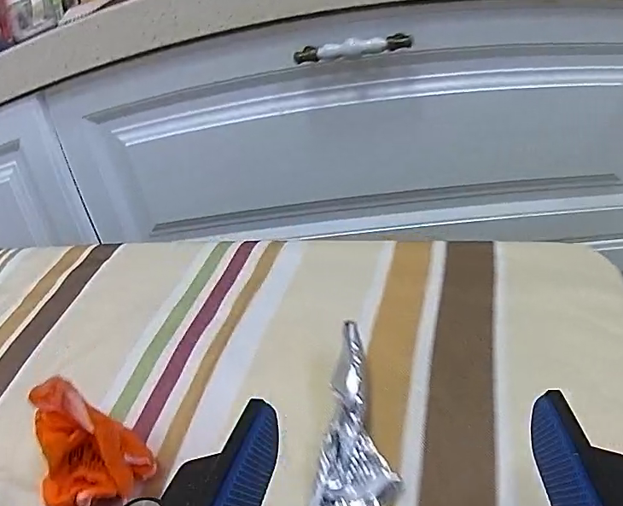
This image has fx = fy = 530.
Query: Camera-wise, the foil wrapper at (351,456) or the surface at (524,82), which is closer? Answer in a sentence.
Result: The foil wrapper at (351,456) is closer.
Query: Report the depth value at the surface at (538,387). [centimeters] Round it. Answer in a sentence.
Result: I'd estimate 21 cm.
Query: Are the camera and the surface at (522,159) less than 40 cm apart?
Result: No
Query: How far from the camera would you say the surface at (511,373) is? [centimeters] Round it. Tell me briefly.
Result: Approximately 22 cm.
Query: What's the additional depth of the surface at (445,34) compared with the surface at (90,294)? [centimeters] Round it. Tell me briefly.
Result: Around 13 cm deeper.
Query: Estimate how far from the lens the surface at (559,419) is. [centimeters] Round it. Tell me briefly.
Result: About 10 cm from the camera.
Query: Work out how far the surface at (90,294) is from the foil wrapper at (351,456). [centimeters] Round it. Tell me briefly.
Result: Close to 25 cm.
